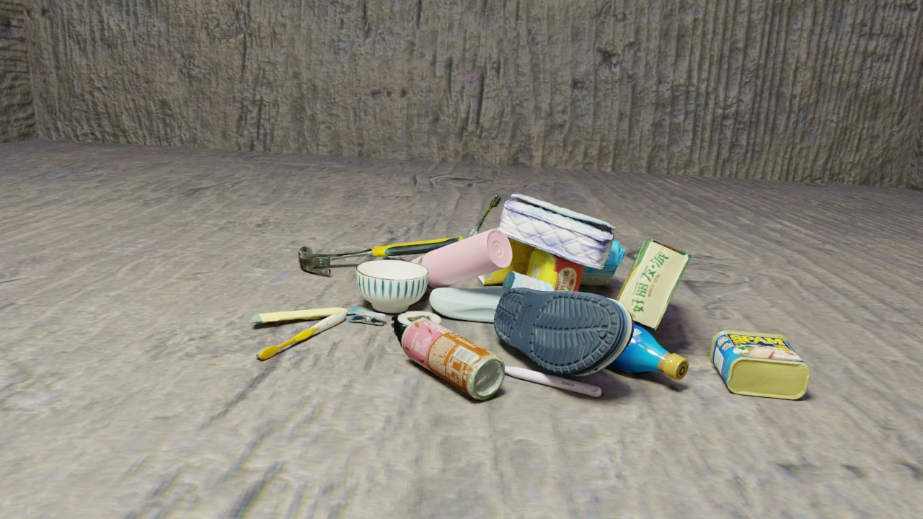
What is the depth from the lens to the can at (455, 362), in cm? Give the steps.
Edges: (393, 323), (501, 385)
Physical size across the view ≈ 15.5 cm
Size in pixels = √((501 - 393)² + (385 - 323)²) = 125 px
Focal length ≈ 660 px
Depth = focal length × physical size / size in pixels = 660 × 15.5 / 125 = 81.8 cm
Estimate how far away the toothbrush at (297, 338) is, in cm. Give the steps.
Edges: (257, 358), (346, 314)
Physical size across the view ≈ 14.0 cm
Size in pixels = √((346 - 257)² + (358 - 314)²) = 99 px
Depth = focal length × physical size / size in pixels = 660 × 14.0 / 99 = 93.3 cm
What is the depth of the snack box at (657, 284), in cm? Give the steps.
Edges: (669, 246), (633, 320)
Physical size across the view ≈ 12.2 cm
Size in pixels = √((669 - 633)² + (320 - 246)²) = 82 px
Depth = focal length × physical size / size in pixels = 660 × 12.2 / 82 = 98.2 cm
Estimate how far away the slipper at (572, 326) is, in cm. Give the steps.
Edges: (493, 327), (631, 336)
Physical size across the view ≈ 18.1 cm
Size in pixels = √((631 - 493)² + (336 - 327)²) = 138 px
Depth = focal length × physical size / size in pixels = 660 × 18.1 / 138 = 86.6 cm
